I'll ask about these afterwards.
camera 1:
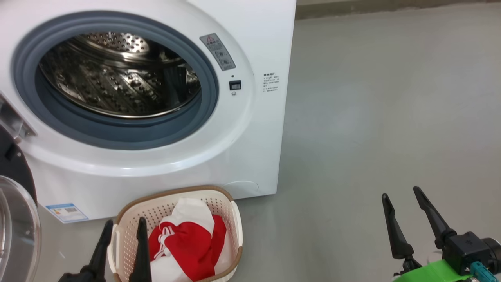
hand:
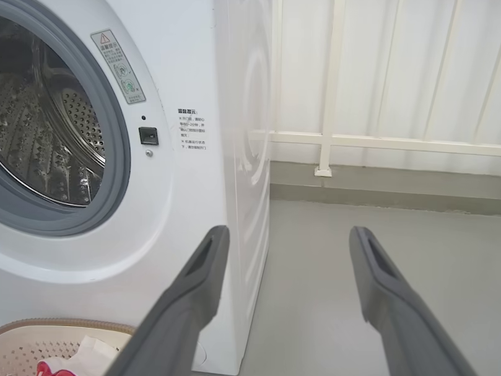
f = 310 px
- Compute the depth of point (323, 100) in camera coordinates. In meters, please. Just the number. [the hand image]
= 1.117
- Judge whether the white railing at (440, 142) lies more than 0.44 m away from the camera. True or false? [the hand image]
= true
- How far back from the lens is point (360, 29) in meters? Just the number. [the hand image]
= 1.034
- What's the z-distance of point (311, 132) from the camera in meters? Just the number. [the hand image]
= 1.164
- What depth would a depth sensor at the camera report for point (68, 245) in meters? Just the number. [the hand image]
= 0.469
